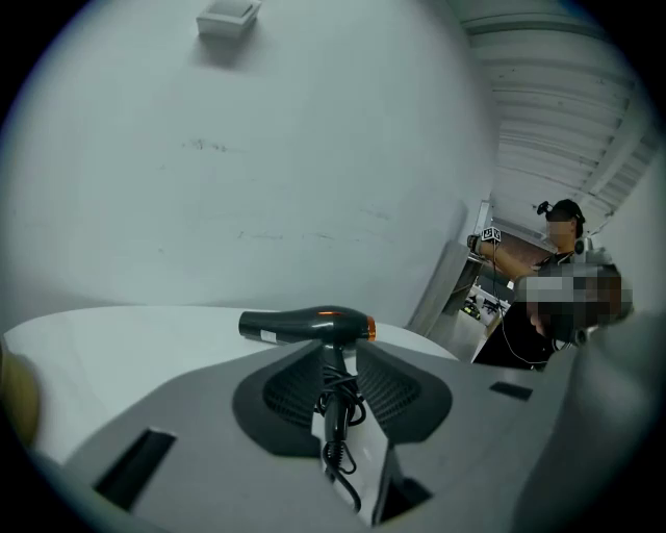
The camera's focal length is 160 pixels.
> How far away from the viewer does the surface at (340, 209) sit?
37.1 cm
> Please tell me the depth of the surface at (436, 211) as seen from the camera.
61.2 cm
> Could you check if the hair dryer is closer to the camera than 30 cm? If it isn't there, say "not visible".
yep
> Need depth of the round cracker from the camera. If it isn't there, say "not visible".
not visible
